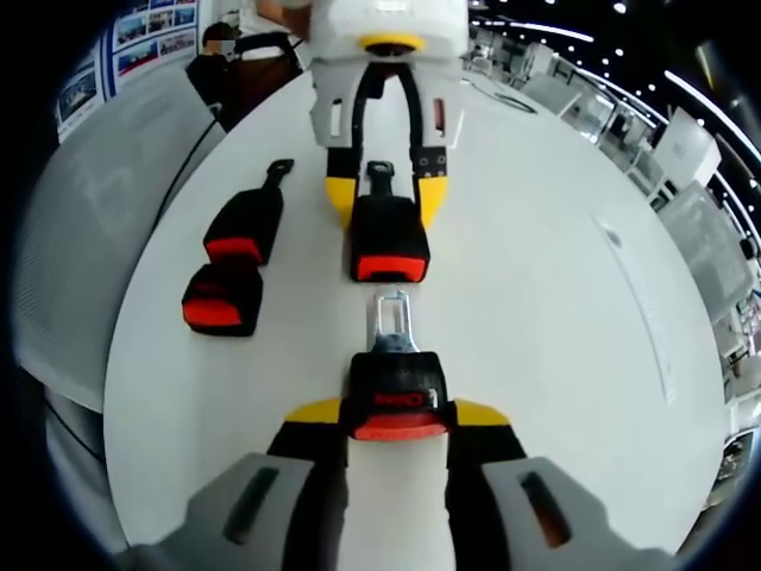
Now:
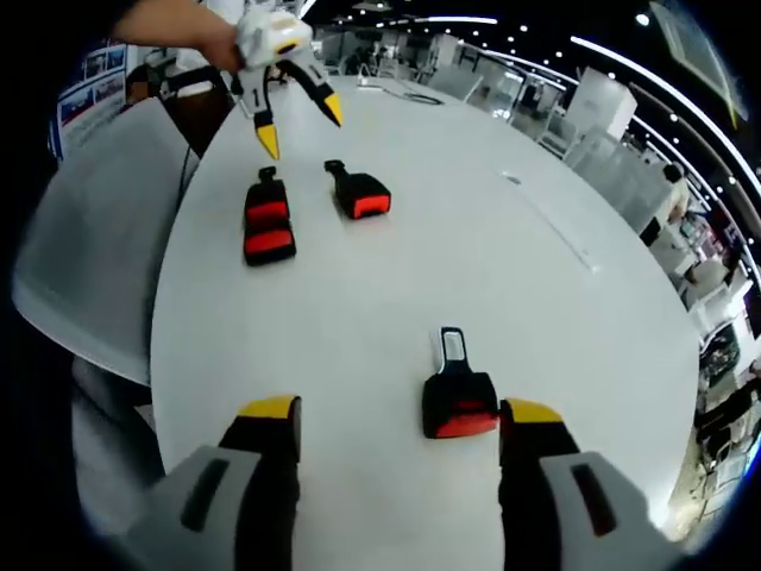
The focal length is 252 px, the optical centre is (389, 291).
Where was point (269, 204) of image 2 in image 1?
[234, 239]
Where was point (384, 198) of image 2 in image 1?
[417, 261]
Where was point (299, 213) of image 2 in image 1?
[287, 250]
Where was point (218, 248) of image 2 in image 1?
[179, 281]
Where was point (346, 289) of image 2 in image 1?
hidden
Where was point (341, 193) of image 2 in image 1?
[353, 232]
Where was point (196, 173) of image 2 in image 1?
[211, 154]
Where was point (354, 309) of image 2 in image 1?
hidden
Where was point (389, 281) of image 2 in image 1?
hidden
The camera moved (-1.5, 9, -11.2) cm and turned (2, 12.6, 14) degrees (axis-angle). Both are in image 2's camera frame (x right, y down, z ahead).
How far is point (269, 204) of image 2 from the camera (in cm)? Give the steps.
In image 1: (234, 239)
Lens distortion: too large to triangulate
Depth by eye ≈ 23.0 cm
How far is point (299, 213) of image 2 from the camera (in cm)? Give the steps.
In image 1: (287, 250)
Lens distortion: small
Corrected for the turn = (287, 250) rotated by (-2, -12.6, -14) degrees = (209, 291)
Shift in x = 209 − 299 = -90 px
Pixels from centre = 209 − 389 = -180 px
Depth = (focal length × move right − pixels from centre × move ahead) / shift = (252 × (-1.5) − (-180) × (-11.2)) / (-90) = (-378 − 2016) / (-90) = -2394 / (-90) = 26.6 cm
